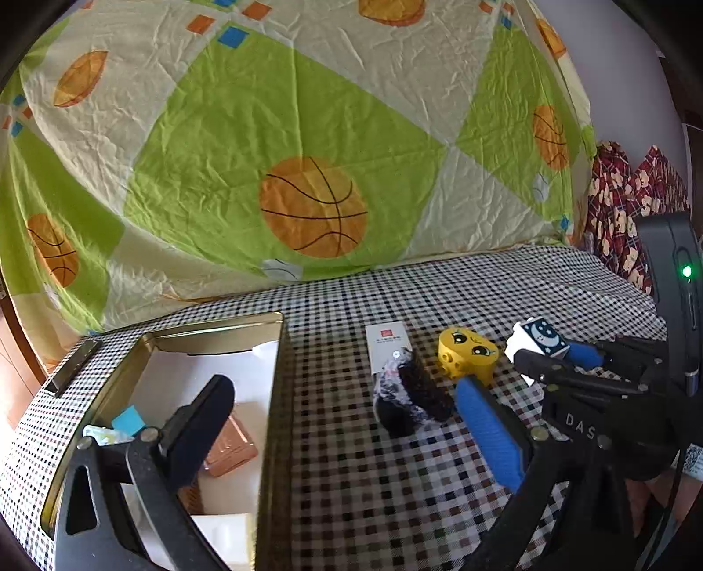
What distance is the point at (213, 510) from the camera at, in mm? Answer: 126 mm or so.
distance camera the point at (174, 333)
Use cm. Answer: Roughly 27.9 cm from the viewpoint.
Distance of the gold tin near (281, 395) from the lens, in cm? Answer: Maybe 18.8 cm.
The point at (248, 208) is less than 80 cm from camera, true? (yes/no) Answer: yes
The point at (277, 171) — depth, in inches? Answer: The point at (277, 171) sits about 13.1 in away.
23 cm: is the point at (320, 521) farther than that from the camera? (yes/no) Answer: no
